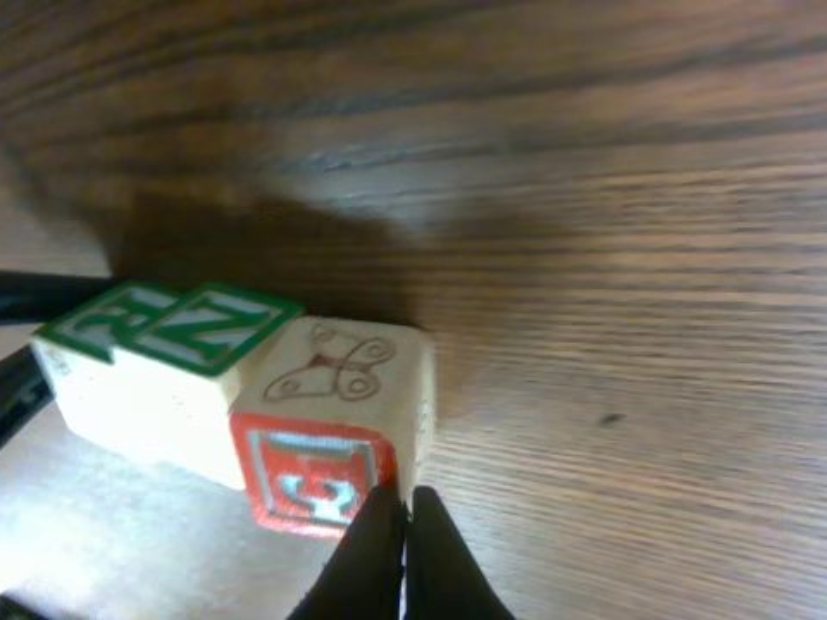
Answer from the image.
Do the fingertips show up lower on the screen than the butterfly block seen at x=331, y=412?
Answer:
Yes.
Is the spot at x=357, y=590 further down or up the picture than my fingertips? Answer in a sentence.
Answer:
In the picture, the spot at x=357, y=590 appears further down.
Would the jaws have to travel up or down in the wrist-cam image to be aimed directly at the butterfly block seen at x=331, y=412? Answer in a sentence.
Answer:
Shift up.
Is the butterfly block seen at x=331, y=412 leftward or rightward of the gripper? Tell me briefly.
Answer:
Going by the photo, left.
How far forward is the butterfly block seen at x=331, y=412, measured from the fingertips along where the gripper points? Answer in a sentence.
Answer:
The butterfly block seen at x=331, y=412 is 0.7 cm ahead.
